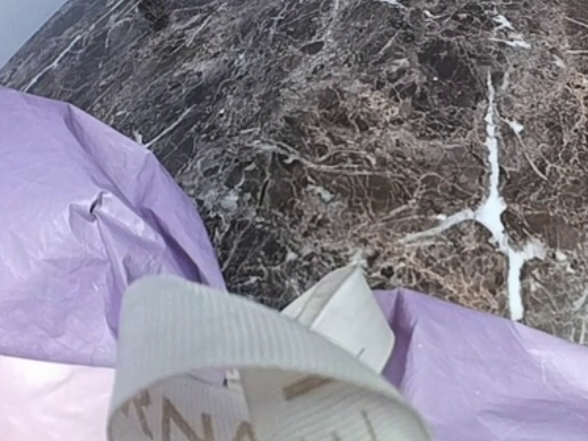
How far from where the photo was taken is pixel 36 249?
0.151m

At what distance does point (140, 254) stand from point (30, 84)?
38.5cm

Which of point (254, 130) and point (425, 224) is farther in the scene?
point (254, 130)

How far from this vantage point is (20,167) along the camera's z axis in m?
0.163

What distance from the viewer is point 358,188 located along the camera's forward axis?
8.67 inches

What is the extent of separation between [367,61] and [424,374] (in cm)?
22.0

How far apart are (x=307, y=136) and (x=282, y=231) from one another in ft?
0.205

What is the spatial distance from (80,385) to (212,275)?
2.52 inches

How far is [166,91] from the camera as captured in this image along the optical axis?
12.71 inches

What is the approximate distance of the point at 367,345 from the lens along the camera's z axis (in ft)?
0.393

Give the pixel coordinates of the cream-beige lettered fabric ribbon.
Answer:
(266, 403)

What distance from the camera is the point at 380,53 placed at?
0.277m

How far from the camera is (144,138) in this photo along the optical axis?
0.296 m

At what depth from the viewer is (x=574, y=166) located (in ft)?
0.620

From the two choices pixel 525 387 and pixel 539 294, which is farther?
pixel 539 294

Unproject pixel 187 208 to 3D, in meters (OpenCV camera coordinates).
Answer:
(-0.046, -0.005, 0.190)

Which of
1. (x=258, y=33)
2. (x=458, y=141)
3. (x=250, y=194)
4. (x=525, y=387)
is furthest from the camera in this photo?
(x=258, y=33)

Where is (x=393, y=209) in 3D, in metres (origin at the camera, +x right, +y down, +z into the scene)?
(0.047, -0.005, 0.207)
